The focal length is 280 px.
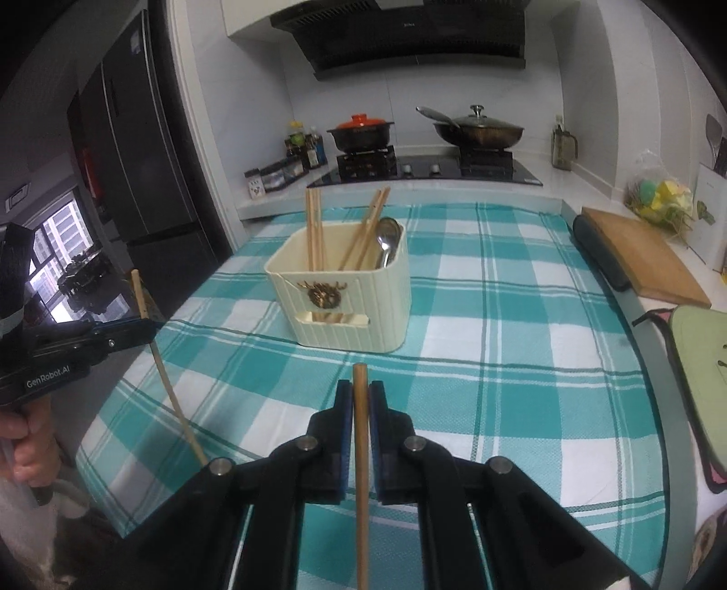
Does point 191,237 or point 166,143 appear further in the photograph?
point 191,237

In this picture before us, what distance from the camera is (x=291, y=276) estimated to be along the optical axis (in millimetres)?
302

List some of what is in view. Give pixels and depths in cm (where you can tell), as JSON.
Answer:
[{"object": "teal-and-white checked cloth", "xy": [500, 341], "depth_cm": 32.9}, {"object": "wooden cutting board", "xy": [644, 263]}, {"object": "cream ribbed utensil holder", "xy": [350, 312], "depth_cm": 31.8}]

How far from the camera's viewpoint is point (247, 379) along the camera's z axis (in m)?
0.355

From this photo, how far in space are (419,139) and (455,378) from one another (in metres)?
1.139

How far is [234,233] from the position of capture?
2.912 ft

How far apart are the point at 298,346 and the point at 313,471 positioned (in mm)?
325

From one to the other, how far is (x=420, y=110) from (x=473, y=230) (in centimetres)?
32.9

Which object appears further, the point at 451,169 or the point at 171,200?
the point at 171,200

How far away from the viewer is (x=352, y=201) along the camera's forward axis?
0.748 meters

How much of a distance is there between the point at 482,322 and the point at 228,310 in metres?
0.437

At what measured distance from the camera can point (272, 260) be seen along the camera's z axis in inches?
13.32

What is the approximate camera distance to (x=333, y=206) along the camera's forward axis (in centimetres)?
77.5

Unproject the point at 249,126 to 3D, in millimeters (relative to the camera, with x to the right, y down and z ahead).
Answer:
(-419, -722, 839)

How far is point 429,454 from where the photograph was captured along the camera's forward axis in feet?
0.229

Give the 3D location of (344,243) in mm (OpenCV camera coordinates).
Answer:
(-20, -101, 394)

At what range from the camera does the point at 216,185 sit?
0.764m

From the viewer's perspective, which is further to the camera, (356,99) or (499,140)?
(356,99)
